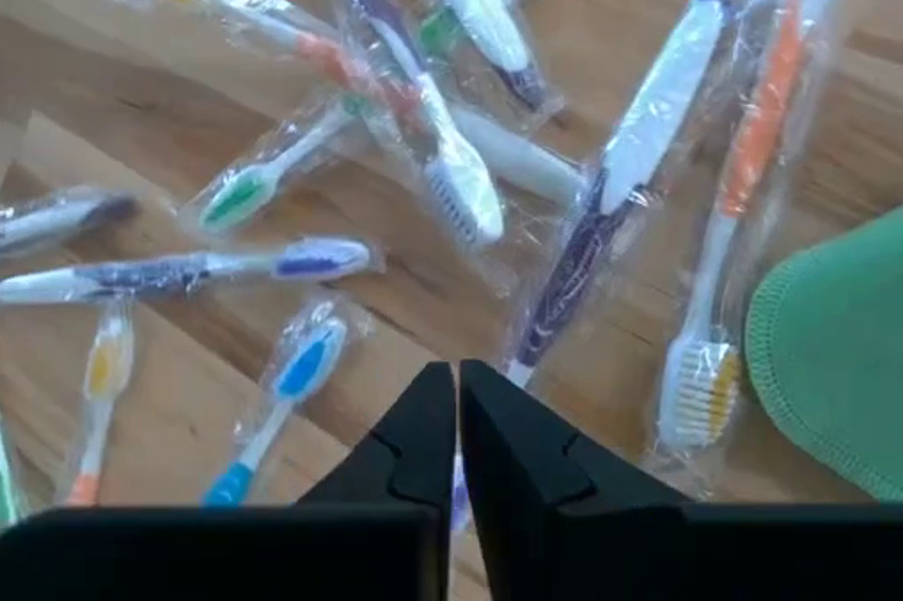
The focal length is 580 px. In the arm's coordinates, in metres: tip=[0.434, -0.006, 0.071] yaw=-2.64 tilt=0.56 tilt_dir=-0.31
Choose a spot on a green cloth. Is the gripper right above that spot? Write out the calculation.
Green cloth: at (855, 311)
Where the gripper would land: (533, 351)
Offset right in the picture ≈ 0.077 m
Offset up in the picture ≈ 0.012 m
Picture right, in the arm's axes = (cos(yaw), sin(yaw)) = (cos(-2.64), sin(-2.64)) = (-0.877, -0.481)
Picture up, in the arm's axes = (-sin(yaw), cos(yaw)) = (0.481, -0.877)
Move = offset right * picture right + offset up * picture up = 0.077 * (-0.877, -0.481) + 0.012 * (0.481, -0.877) = (-0.062, -0.048) m
Goal = tip + move = (0.434, -0.006) + (-0.062, -0.048) = (0.372, -0.054) m
Distance to move = sqrt((-0.062)^2 + (-0.048)^2) = 0.078 m
Lined up (within 0.02 m)? 0.078 >= 0.02, so no
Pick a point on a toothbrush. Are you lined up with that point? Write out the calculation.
Toothbrush: at (320, 257)
Where the gripper would land: (533, 351)
Offset right in the picture ≈ -0.065 m
Offset up in the picture ≈ 0.029 m
Picture right, in the arm's axes = (cos(yaw), sin(yaw)) = (cos(-2.64), sin(-2.64)) = (-0.877, -0.481)
Picture up, in the arm's axes = (-sin(yaw), cos(yaw)) = (0.481, -0.877)
Move = offset right * picture right + offset up * picture up = -0.065 * (-0.877, -0.481) + 0.029 * (0.481, -0.877) = (0.071, 0.006) m
Goal = tip + move = (0.434, -0.006) + (0.071, 0.006) = (0.505, 0.000) m
Distance to move = sqrt(0.071^2 + 0.006^2) = 0.071 m
Lined up (within 0.02 m)? 0.071 >= 0.02, so no
